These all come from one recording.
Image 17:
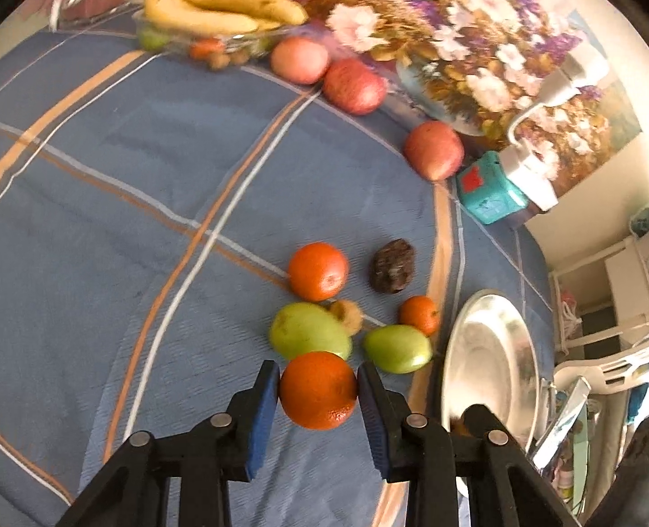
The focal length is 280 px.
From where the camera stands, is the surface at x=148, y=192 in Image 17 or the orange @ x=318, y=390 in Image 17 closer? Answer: The orange @ x=318, y=390 in Image 17
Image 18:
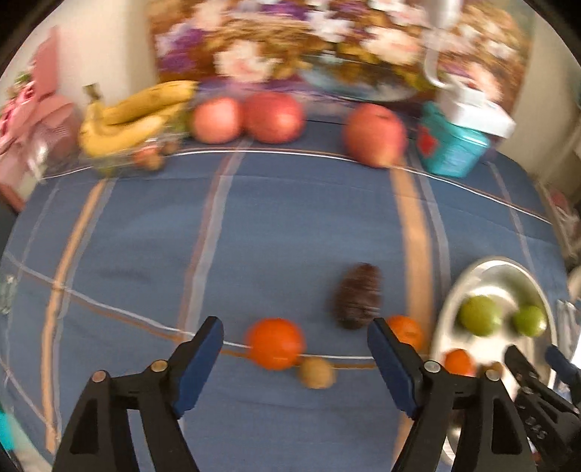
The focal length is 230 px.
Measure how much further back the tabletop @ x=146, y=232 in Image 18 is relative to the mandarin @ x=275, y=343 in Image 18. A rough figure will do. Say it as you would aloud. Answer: Eight centimetres
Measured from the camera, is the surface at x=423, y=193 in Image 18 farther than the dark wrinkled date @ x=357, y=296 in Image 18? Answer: Yes
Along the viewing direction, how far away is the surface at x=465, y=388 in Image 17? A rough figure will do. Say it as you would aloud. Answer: Twenty-four centimetres
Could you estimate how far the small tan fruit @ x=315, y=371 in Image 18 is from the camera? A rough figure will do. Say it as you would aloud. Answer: Fourteen centimetres
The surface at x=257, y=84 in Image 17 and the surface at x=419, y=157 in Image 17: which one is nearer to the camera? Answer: The surface at x=257, y=84 in Image 17
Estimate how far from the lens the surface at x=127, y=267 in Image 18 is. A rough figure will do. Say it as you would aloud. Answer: Nineteen centimetres
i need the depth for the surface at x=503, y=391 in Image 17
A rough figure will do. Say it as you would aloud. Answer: Twenty-seven centimetres
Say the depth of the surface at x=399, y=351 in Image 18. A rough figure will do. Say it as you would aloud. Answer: Seven centimetres
